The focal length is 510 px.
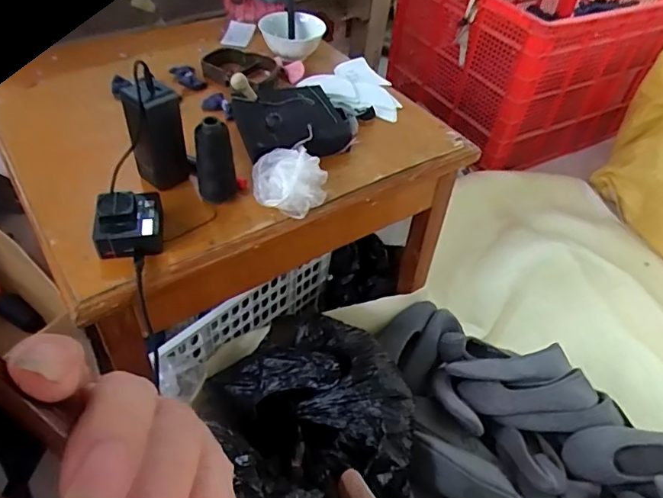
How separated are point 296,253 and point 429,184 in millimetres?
246

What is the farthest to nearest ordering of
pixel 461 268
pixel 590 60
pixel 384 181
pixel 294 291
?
pixel 590 60
pixel 461 268
pixel 294 291
pixel 384 181

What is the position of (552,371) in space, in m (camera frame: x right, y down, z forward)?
(0.406, 0.226, 0.928)

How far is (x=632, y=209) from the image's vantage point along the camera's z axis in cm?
150.2

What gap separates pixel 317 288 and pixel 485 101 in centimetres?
98.3

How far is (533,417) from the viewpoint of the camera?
0.916 metres

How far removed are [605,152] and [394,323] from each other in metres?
1.302

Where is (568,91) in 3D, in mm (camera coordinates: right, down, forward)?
(728, -486, 1554)

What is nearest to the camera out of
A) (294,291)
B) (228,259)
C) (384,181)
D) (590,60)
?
(228,259)

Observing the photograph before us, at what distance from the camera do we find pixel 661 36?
1601mm

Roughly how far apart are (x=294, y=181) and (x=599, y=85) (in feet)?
4.593

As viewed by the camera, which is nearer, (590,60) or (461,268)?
(461,268)

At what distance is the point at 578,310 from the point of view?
126.9cm

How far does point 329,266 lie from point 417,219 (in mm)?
334

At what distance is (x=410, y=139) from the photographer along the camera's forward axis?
767mm

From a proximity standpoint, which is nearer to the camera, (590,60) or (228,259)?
(228,259)

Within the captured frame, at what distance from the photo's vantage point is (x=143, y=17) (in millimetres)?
1324

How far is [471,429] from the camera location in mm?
895

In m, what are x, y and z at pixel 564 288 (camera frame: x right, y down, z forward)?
(0.590, 0.100, 1.276)

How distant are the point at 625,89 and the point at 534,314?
37.27 inches

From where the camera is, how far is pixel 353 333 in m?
0.915

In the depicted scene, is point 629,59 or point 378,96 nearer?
point 378,96

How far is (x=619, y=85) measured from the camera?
5.482ft
